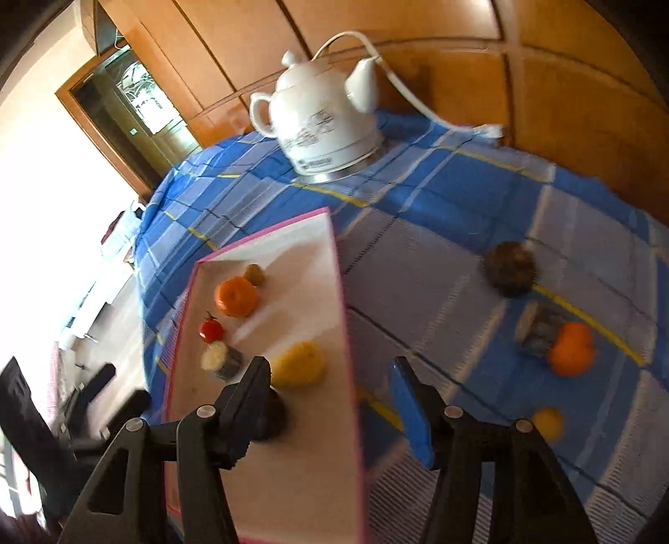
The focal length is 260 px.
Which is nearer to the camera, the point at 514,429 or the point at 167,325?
the point at 514,429

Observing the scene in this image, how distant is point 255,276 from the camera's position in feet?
0.861

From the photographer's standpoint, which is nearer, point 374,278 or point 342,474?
point 342,474

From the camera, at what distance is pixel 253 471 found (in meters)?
0.165

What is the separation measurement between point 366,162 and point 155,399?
42.3 centimetres

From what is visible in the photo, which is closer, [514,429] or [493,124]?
[514,429]

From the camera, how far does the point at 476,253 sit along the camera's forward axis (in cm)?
20.1

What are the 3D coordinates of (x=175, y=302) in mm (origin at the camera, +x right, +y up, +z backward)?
(-228, -16, -334)

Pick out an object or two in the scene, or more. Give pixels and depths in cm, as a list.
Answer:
- tray (347, 335): 17.4 cm
- yellow fruit (299, 364): 17.7 cm

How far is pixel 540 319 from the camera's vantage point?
0.126 metres

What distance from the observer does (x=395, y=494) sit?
0.128 meters

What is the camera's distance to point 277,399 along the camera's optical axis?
0.574ft

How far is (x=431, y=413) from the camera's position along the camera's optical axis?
0.076 m

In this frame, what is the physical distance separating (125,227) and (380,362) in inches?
90.55

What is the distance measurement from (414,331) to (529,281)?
4.05 inches

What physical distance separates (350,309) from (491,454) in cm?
16.8

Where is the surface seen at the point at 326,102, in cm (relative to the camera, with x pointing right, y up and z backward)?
(-0.3, 23.2, -25.3)

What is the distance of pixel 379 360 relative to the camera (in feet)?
0.610
